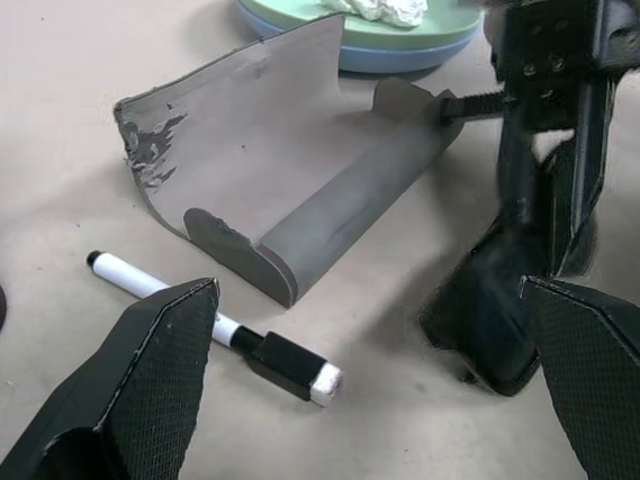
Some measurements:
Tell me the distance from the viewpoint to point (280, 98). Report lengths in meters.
0.255
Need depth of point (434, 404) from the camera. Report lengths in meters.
0.150
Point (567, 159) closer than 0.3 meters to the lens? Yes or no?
Yes
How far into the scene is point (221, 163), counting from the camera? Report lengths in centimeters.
23.6
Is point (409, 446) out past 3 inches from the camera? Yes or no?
Yes
